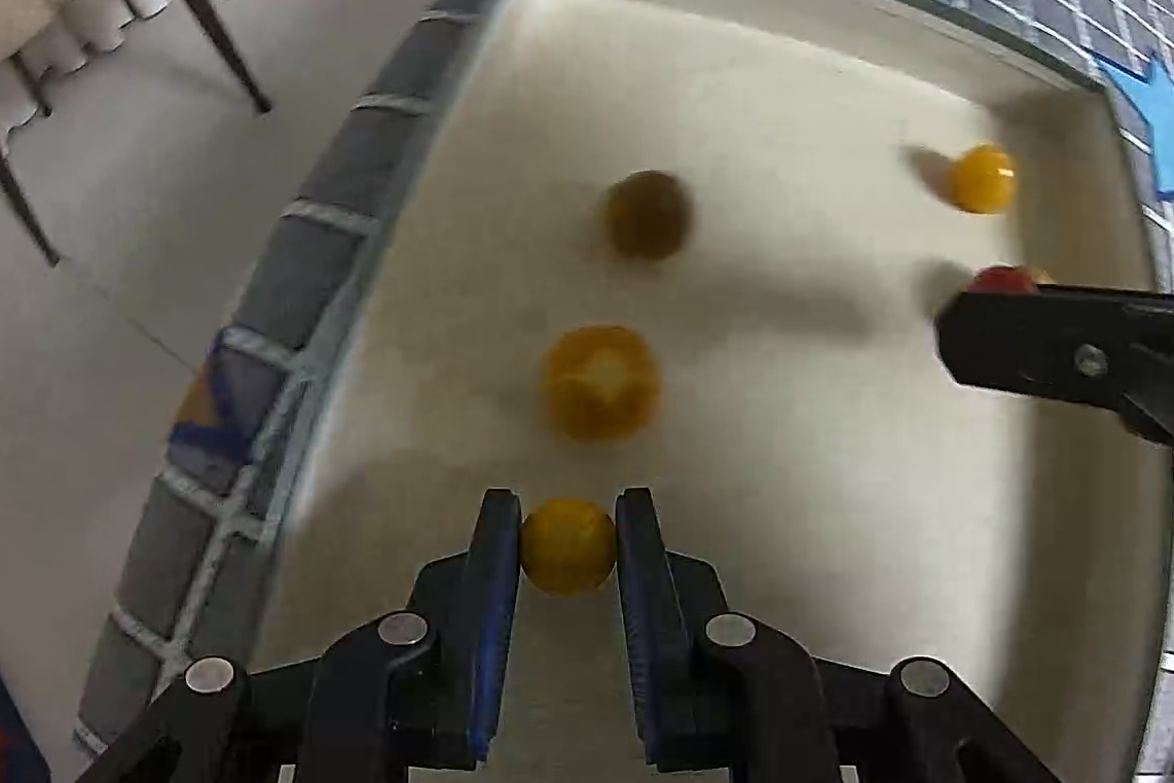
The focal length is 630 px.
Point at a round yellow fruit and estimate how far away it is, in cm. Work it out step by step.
Position in the image: (564, 535)
Endpoints: (568, 498), (568, 594)
Apparent size = 594 - 498 = 96 px
True size: about 1.8 cm
Depth = focal length * true size / apparent size = 630 * 1.8 / 96 = 11.8 cm
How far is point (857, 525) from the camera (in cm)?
13.7
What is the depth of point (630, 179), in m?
0.147
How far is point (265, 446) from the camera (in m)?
0.148
